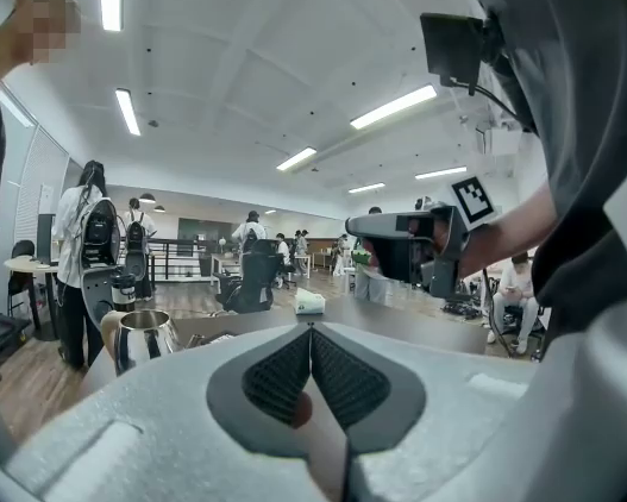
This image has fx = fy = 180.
Which lies at the greater depth: pixel (324, 99) or pixel (336, 292)? Answer in JSON.
=> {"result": "pixel (336, 292)"}
How far back from the lens is pixel (265, 312), in feet? Answer in JSON.
=> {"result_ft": 2.7}
Which one's further back, pixel (180, 121) or pixel (170, 334)? Answer in JSON.
=> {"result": "pixel (180, 121)"}
Please tell me the depth of pixel (182, 151) as seen from the camera. Use feet. Answer in JSON.
=> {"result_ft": 11.1}
For this image, determine the depth of pixel (173, 129). Use feet. Answer in JSON.
=> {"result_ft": 9.6}
